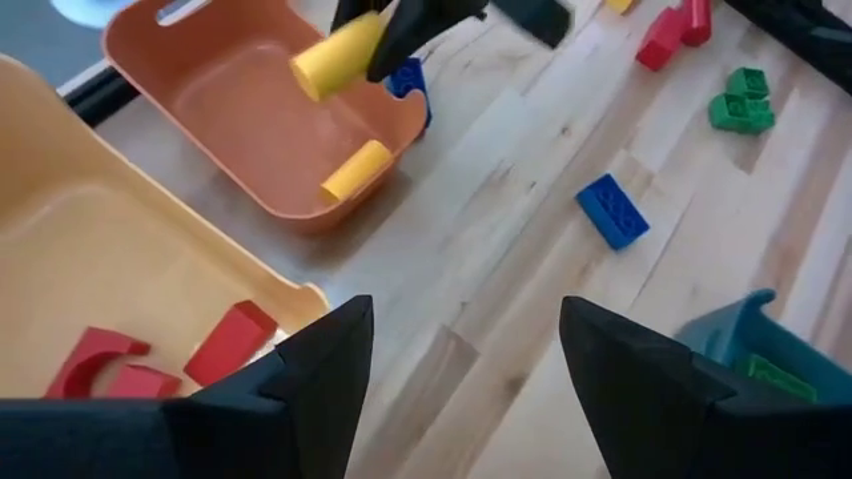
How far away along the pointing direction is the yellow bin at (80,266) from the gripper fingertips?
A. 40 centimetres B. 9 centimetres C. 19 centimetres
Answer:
C.
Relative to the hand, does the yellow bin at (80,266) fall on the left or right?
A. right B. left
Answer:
B.
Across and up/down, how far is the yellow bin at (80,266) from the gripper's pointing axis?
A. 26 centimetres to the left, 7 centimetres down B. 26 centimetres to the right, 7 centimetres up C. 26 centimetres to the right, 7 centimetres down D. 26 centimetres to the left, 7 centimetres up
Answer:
A.
